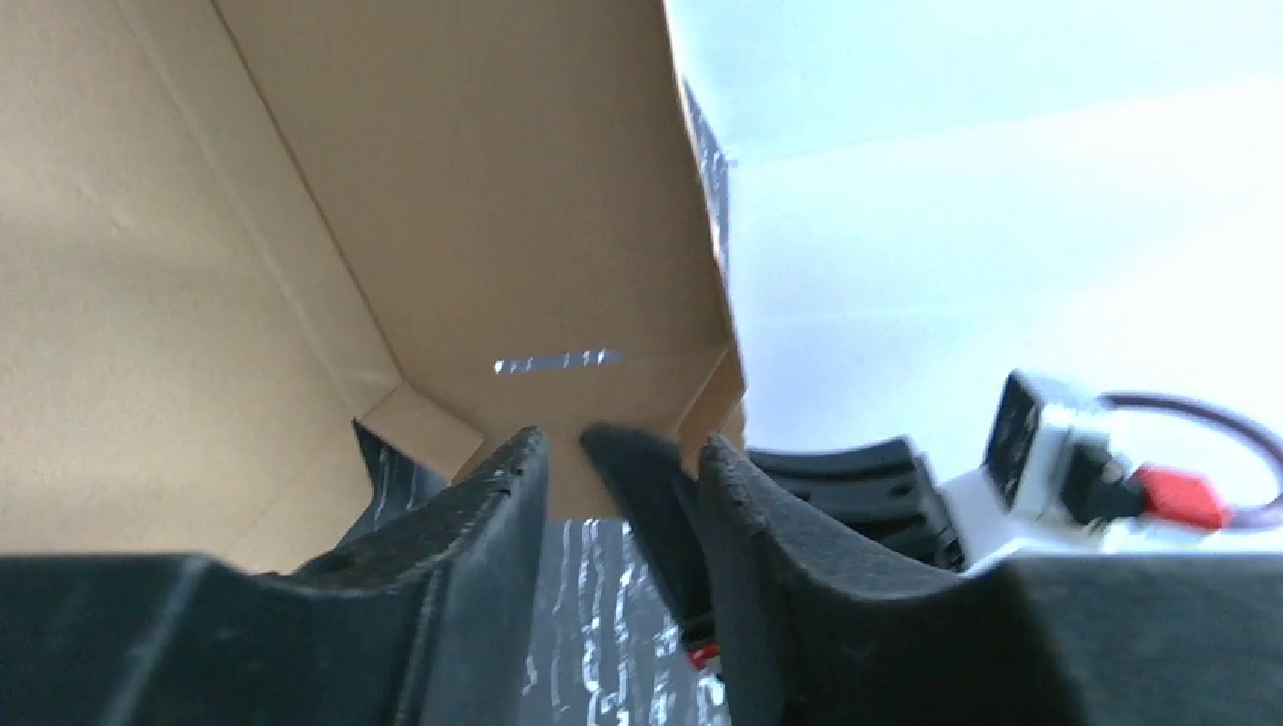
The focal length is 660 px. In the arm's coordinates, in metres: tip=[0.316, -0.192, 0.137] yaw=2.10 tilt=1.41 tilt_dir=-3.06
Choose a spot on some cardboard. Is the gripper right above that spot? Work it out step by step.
Cardboard: pixel (354, 215)
Going straight down, the gripper lands at: (230, 460)
Offset right in the picture ≈ 0.020 m
Offset up in the picture ≈ 0.083 m
Picture right, in the arm's axes = (cos(yaw), sin(yaw)) = (cos(2.10), sin(2.10)) = (-0.505, 0.863)
Picture up, in the arm's axes = (-sin(yaw), cos(yaw)) = (-0.863, -0.505)
Move = offset right * picture right + offset up * picture up = 0.020 * (-0.505, 0.863) + 0.083 * (-0.863, -0.505) = (-0.082, -0.025) m
New position = tip + move = (0.316, -0.192) + (-0.082, -0.025) = (0.234, -0.217) m
Distance to move = sqrt((-0.082)^2 + (-0.025)^2) = 0.086 m
Lined up (within 0.02 m)? 0.086 >= 0.02, so no
